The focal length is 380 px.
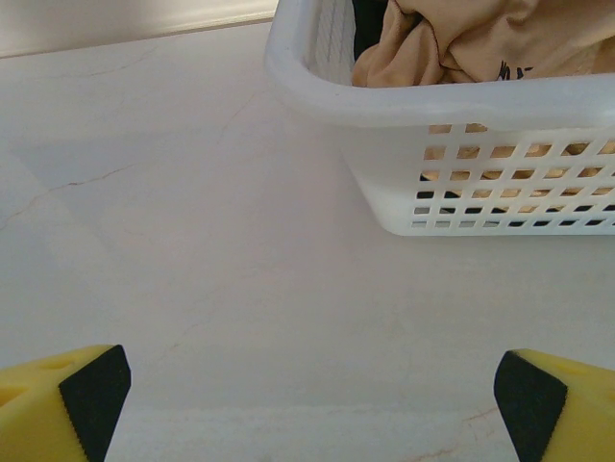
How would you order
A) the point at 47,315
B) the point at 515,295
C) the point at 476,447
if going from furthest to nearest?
the point at 47,315 > the point at 515,295 > the point at 476,447

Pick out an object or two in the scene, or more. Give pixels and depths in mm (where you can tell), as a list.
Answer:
- black tee (365,23): 218 mm
- tan-orange tee (461,39): 177 mm
- white mesh basket (480,173)

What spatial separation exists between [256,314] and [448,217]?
0.10m

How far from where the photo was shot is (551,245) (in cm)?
18.1

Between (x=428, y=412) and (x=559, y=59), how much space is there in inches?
6.69

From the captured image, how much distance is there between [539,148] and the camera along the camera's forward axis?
0.413ft

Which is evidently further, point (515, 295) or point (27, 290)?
point (27, 290)

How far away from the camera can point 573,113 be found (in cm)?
8.9

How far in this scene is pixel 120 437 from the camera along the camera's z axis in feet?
0.51

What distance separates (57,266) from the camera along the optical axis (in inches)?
8.68

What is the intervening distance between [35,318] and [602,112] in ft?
0.83

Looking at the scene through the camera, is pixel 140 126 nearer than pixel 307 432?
No

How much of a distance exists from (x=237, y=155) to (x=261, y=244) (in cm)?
8.3

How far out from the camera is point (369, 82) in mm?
185

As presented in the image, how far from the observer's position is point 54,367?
79mm

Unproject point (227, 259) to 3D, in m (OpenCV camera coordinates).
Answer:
(-0.043, 0.015, 0.205)

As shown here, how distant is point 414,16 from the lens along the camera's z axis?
0.18m

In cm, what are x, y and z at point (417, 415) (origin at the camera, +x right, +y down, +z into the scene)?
(4.3, 7.1, 14.4)
